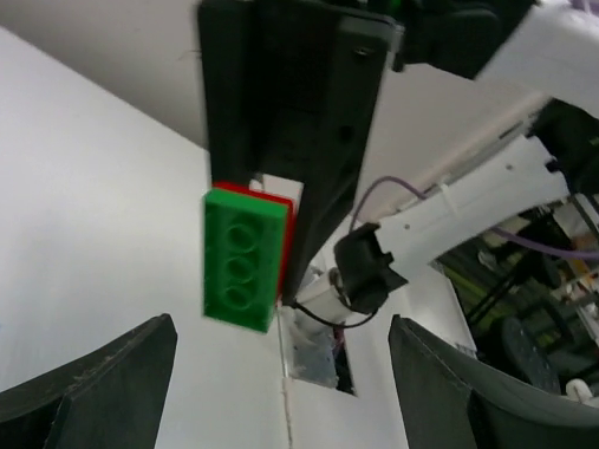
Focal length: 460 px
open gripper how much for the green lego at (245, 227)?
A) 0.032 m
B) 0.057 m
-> A) 0.032 m
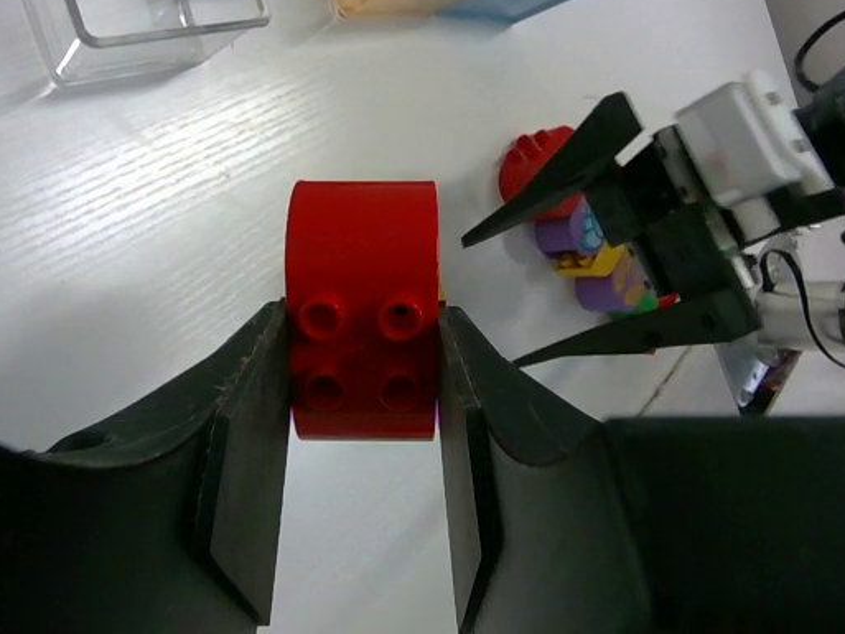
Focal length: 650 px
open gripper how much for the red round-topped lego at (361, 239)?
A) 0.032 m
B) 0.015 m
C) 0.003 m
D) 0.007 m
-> A) 0.032 m
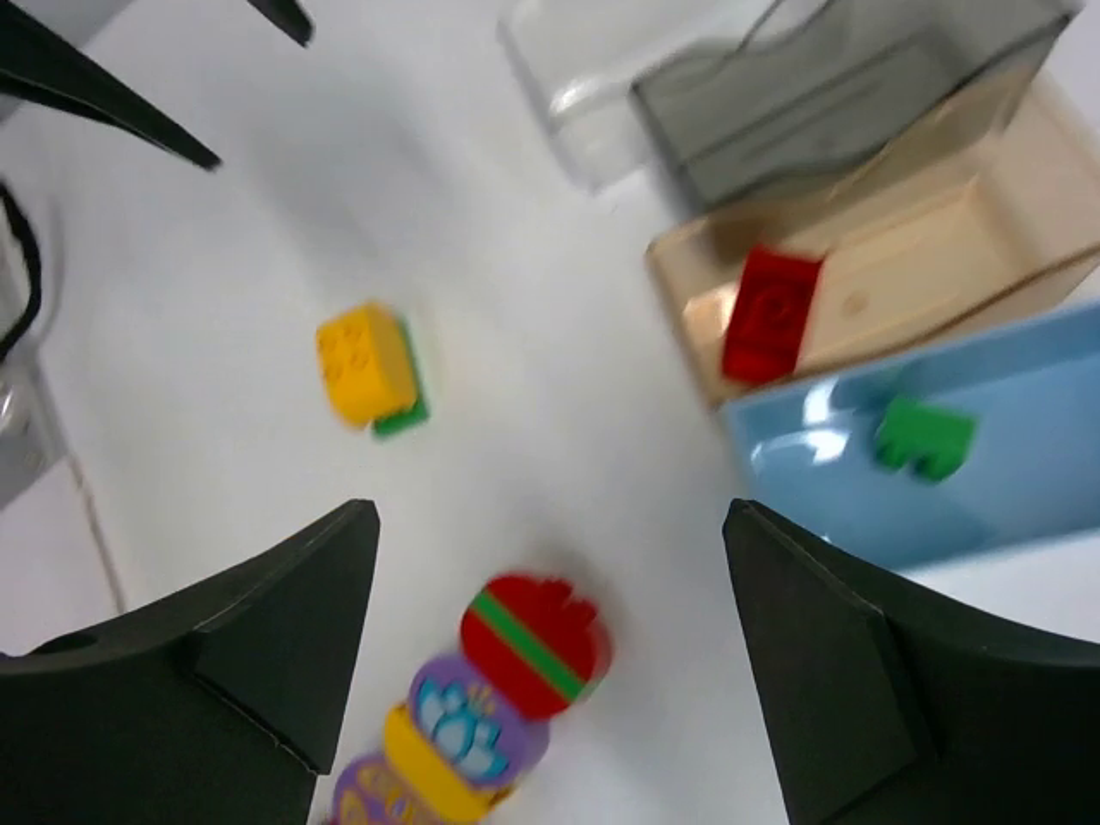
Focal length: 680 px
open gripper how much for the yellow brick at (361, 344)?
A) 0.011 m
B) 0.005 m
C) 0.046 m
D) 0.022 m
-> C) 0.046 m
